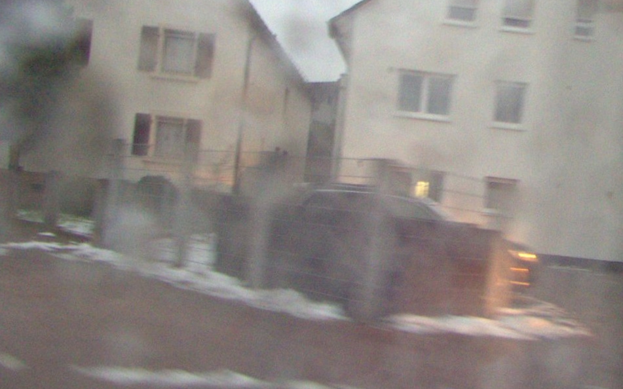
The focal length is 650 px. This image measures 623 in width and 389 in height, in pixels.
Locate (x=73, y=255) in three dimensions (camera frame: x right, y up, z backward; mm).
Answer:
(-3709, -954, -11238)

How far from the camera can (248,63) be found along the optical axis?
21.3 metres

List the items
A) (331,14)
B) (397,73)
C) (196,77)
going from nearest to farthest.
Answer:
(331,14), (397,73), (196,77)

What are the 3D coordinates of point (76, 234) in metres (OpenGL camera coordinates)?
(-4.30, -0.75, -13.24)

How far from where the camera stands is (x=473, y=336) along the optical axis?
7.53 metres

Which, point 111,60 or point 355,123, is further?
point 111,60

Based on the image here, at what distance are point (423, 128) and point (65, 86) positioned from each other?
33.0 feet

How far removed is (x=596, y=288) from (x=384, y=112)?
17.6m

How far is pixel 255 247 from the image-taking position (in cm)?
893

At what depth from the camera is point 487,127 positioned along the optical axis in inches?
758

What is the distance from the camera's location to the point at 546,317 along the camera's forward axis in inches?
353

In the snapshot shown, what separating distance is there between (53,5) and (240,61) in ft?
16.8

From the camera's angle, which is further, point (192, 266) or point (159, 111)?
point (159, 111)

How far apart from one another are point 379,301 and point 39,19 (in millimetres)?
15862

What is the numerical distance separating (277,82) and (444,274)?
731 inches

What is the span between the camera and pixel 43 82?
19245 millimetres

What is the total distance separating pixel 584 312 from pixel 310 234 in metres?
1.30

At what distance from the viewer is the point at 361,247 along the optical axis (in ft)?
24.5

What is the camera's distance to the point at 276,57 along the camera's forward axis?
24.9m

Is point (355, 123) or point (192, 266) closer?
point (192, 266)

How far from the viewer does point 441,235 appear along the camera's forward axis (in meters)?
7.84

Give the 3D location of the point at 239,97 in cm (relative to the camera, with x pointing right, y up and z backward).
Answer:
(-213, 287, -2105)

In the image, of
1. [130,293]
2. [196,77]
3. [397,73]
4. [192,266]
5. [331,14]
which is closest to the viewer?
[331,14]
